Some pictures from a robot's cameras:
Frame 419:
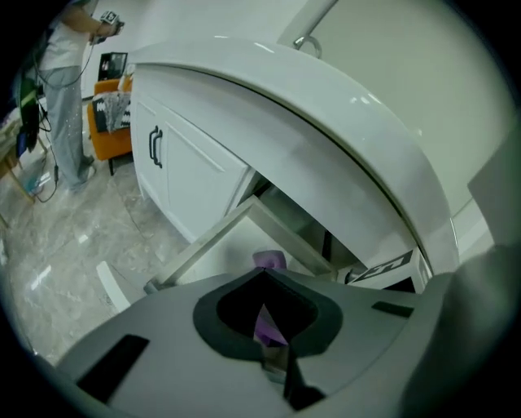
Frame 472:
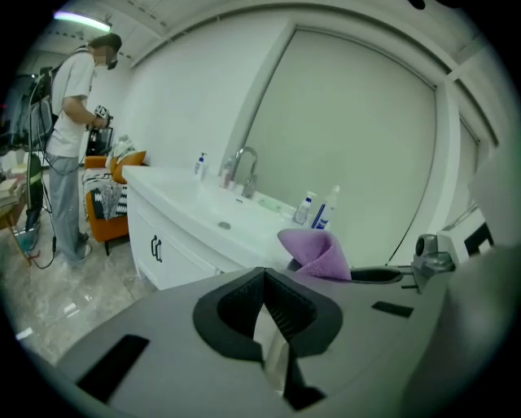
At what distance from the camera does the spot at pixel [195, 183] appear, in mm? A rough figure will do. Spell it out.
Six hundred sixty-one millimetres
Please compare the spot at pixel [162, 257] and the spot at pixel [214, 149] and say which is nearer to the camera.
The spot at pixel [162, 257]
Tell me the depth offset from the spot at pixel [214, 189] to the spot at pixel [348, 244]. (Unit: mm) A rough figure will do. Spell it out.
One hundred thirty-five millimetres
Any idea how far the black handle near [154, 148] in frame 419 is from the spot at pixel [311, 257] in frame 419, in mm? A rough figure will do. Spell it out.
Four hundred eighty-four millimetres
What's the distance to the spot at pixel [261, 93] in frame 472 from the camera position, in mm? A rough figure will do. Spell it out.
Seven hundred sixty-nine millimetres
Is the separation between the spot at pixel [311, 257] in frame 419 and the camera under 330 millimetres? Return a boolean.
True
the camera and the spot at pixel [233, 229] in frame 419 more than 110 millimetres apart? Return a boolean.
True
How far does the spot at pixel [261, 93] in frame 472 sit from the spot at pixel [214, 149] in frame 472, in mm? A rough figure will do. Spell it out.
Five hundred ninety-three millimetres
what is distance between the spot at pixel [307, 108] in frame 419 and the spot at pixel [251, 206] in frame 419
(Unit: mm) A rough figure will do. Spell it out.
One hundred ninety-six millimetres
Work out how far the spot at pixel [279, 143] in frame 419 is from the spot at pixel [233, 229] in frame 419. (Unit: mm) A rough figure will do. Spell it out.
One hundred eighty-seven millimetres
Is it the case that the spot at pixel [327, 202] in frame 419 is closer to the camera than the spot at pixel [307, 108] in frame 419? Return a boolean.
False
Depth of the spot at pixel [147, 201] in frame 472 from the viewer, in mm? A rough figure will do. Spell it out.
Three hundred eighty-five millimetres
